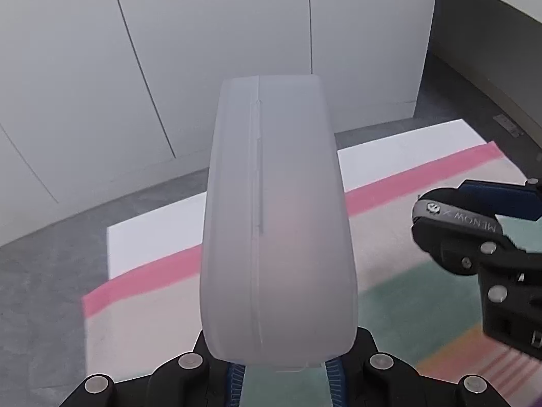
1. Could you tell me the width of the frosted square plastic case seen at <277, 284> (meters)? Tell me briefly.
Best guess: 0.034 meters.
